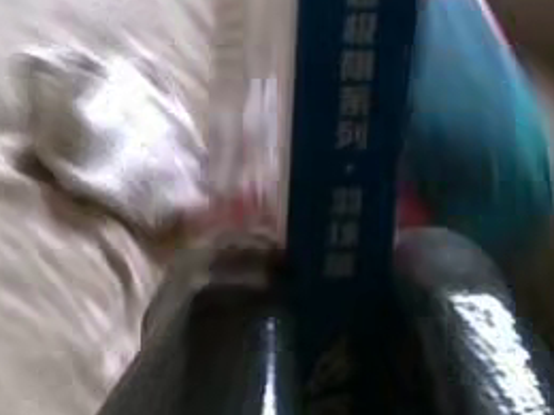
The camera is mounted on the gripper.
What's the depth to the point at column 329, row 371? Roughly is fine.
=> 87 millimeters
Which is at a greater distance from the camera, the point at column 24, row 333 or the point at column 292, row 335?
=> the point at column 24, row 333
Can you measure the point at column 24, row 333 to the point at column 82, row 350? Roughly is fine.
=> 39 millimeters
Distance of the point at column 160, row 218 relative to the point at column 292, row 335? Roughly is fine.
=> 484 millimeters
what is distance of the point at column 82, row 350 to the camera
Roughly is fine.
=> 446 millimeters
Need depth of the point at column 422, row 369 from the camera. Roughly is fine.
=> 71 millimeters
